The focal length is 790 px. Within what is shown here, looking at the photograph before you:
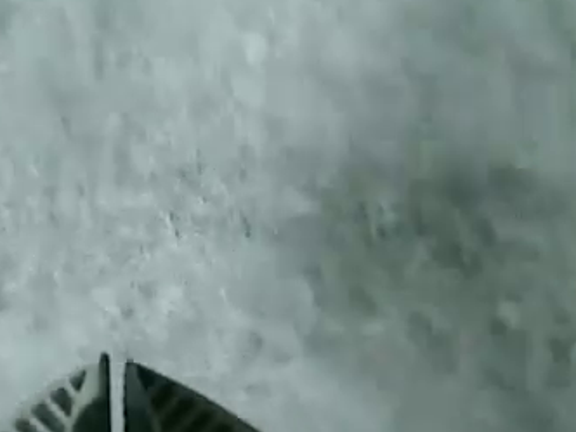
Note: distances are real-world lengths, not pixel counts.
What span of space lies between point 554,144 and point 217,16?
10.3 cm

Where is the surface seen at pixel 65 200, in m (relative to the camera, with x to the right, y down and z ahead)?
(-0.066, -0.005, 0.228)

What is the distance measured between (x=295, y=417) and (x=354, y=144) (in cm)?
8.2

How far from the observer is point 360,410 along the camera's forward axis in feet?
0.775

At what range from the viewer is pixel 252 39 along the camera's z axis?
0.769 feet

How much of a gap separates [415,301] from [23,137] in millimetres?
125

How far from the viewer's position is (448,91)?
0.783ft

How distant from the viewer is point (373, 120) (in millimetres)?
237

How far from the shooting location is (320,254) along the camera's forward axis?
235 mm

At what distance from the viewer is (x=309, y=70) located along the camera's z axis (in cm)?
23.6

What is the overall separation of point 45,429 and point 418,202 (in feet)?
0.508

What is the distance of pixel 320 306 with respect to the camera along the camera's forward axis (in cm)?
23.5

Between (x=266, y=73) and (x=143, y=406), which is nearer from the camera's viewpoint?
(x=143, y=406)

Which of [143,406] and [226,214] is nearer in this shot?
[143,406]

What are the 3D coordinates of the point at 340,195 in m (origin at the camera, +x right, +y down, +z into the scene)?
(0.015, -0.006, 0.235)

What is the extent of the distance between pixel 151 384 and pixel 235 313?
111 mm

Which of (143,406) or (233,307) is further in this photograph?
(233,307)

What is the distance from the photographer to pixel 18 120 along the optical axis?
0.226 m

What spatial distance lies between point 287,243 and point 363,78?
0.172 ft

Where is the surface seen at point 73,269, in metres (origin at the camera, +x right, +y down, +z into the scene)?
(-0.063, 0.016, 0.227)

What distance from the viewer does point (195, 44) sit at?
0.765 feet
